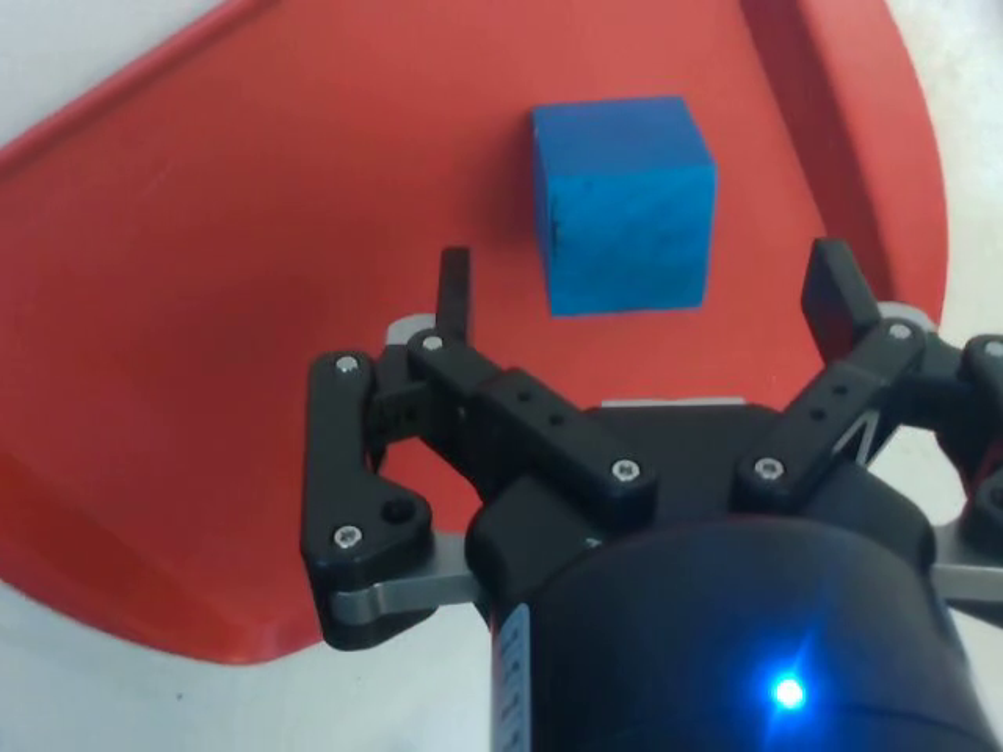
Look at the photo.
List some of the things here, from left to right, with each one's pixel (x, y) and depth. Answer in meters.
1. red plastic tray: [281, 184], 0.321 m
2. blue cube: [626, 190], 0.235 m

